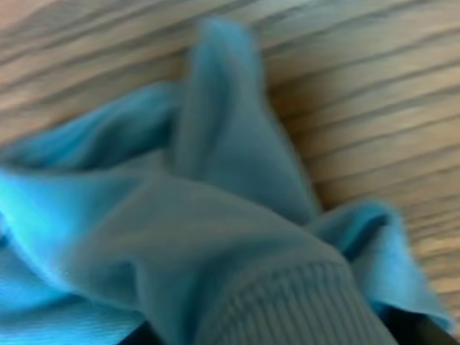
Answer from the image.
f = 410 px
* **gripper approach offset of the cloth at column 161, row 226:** 8 mm
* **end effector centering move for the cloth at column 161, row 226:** 29 mm left; 20 mm up
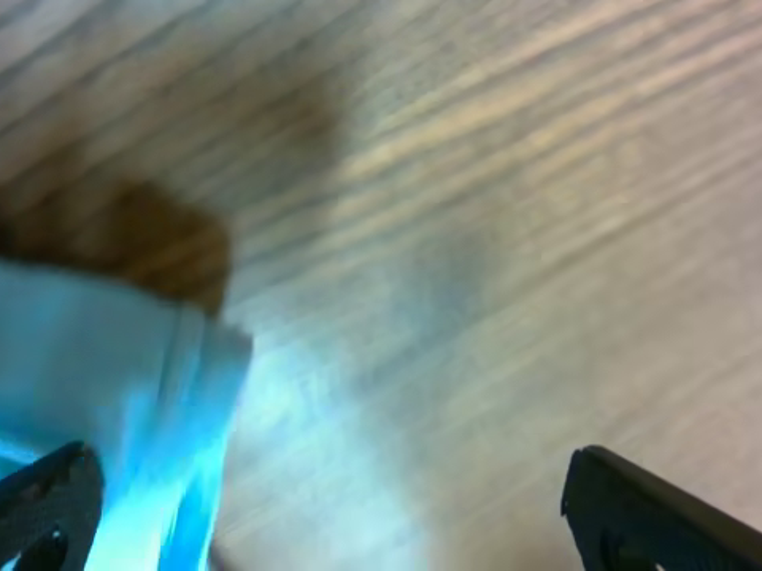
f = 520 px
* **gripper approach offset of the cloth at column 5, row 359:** 22 mm
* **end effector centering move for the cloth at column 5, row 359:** 71 mm left; 10 mm up
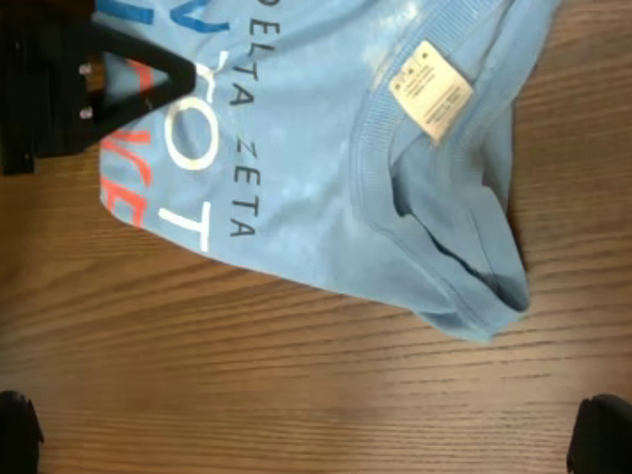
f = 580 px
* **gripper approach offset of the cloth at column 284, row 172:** 212 mm
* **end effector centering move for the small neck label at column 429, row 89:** 57 mm right; 12 mm up
